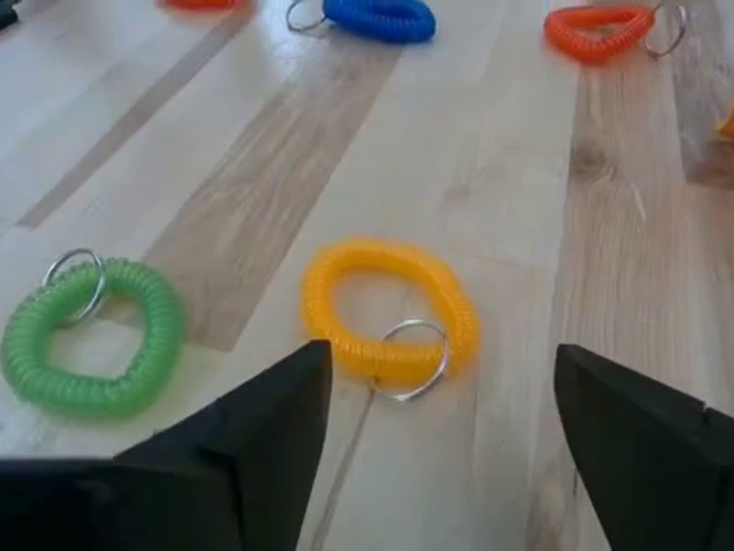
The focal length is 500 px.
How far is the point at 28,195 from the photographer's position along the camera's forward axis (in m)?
0.19

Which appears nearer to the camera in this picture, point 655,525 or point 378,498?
point 655,525

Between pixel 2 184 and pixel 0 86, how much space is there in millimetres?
79

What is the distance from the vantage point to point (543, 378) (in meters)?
0.13

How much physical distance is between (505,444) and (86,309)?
0.13 m

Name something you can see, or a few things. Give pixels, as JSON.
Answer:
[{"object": "green ring", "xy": [94, 335]}, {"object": "yellow ring", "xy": [390, 311]}, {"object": "blue ring", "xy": [379, 17]}, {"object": "red ring", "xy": [597, 29]}]

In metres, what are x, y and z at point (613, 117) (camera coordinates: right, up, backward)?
(0.108, 0.069, -0.210)

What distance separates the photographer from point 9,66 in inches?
10.14

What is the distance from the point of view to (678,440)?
63 mm

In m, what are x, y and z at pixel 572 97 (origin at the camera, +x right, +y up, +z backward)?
(0.094, 0.081, -0.221)

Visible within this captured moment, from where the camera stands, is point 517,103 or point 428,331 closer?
point 428,331

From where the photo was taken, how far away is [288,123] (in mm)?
218

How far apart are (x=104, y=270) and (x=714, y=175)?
0.730 ft

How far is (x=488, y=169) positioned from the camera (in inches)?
7.57

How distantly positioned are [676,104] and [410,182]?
0.13 metres

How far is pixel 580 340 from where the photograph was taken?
0.14 m

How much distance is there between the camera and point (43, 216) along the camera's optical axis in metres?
0.19

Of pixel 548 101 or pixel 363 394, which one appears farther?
pixel 548 101
